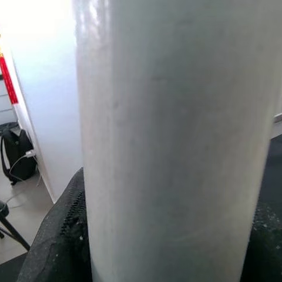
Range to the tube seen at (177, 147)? roughly 0.05 metres
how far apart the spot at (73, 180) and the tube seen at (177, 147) roughly 0.04 metres
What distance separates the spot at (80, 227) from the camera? roughly 0.06 metres
